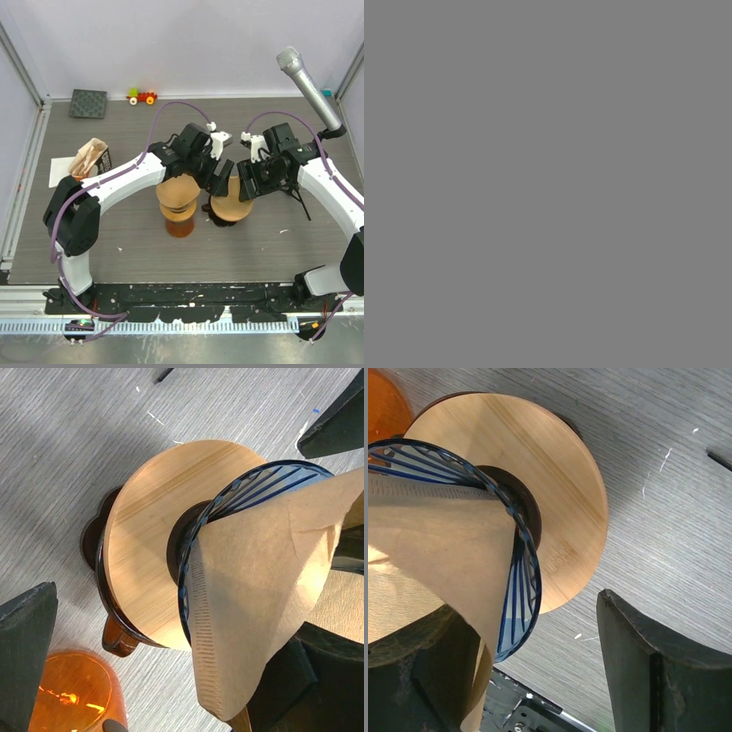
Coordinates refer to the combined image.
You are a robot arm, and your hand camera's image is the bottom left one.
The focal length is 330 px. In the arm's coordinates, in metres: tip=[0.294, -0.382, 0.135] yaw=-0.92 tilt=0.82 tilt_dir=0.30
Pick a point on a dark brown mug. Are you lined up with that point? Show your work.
Dark brown mug: pixel (117, 633)
Where the gripper would land if lowered vertically: (127, 581)
Offset right in the picture ≈ 0.003 m
Offset up in the picture ≈ -0.039 m
Picture right, in the arm's axes = (cos(yaw), sin(yaw)) = (cos(-0.92), sin(-0.92)) = (0.606, -0.796)
Picture up, in the arm's axes = (-sin(yaw), cos(yaw)) = (0.796, 0.606)
Move = offset right × picture right + offset up × picture up = 0.003 × (0.606, -0.796) + (-0.039) × (0.796, 0.606) = (-0.029, -0.026) m
New position = tip + move = (0.294, -0.382) + (-0.029, -0.026) = (0.265, -0.408) m
Length of the move = √((-0.029)² + (-0.026)²) = 0.039 m
Lined up (within 0.02 m)? 0.039 ≥ 0.02, so no
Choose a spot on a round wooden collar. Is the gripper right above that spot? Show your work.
Round wooden collar: pixel (151, 542)
Where the gripper would land if lowered vertically: (127, 581)
Offset right in the picture ≈ 0.013 m
Offset up in the picture ≈ 0.020 m
Picture right, in the arm's axes = (cos(yaw), sin(yaw)) = (cos(-0.92), sin(-0.92)) = (0.606, -0.796)
Picture up, in the arm's axes = (-sin(yaw), cos(yaw)) = (0.796, 0.606)
Move = offset right × picture right + offset up × picture up = 0.013 × (0.606, -0.796) + 0.020 × (0.796, 0.606) = (0.024, 0.002) m
New position = tip + move = (0.294, -0.382) + (0.024, 0.002) = (0.318, -0.380) m
Length of the move = √(0.024² + 0.002²) = 0.024 m
Lined up (within 0.02 m)? 0.024 ≥ 0.02, so no
